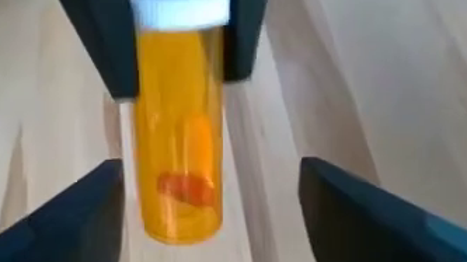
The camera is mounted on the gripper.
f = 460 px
What's the planar correction from the current tool axis to the orange bottle? Report lengths in centimeters. Format: JSON Count left and down as positive. Answer: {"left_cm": 0.9, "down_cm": -1.5}
